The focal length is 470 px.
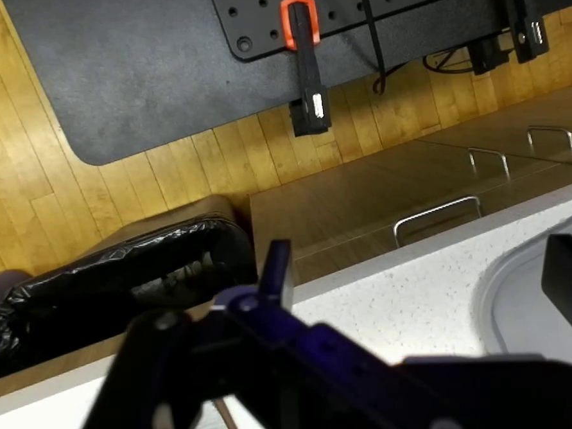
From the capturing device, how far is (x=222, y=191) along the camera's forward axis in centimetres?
124.8

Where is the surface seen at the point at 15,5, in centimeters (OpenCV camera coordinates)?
(-20.2, -15.7, 36.9)

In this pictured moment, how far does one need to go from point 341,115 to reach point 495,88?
453 mm

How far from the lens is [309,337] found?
96mm

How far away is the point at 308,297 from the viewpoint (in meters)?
0.394

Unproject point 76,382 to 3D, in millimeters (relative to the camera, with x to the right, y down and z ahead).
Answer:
(-166, 134, 395)

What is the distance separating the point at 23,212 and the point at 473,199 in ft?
3.622

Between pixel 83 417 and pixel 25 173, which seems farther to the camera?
pixel 25 173

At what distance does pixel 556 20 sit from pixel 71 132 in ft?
4.432

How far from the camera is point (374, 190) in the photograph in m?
0.818

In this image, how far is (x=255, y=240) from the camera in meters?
0.754

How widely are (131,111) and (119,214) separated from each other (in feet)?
2.944

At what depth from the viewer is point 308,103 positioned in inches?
14.51

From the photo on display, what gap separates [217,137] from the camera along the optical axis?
121.8 cm

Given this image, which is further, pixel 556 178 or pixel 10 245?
pixel 10 245

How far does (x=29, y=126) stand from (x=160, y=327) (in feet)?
4.067

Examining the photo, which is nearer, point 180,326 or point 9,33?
point 180,326

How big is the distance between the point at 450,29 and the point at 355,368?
39.4cm

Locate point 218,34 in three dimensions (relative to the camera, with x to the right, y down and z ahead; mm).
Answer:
(-54, -147, 387)

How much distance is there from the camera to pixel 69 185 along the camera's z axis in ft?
3.981

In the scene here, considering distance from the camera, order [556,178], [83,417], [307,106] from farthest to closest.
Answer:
[556,178]
[83,417]
[307,106]

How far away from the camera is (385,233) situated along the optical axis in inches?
22.64

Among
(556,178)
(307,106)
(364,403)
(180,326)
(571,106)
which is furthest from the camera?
(571,106)
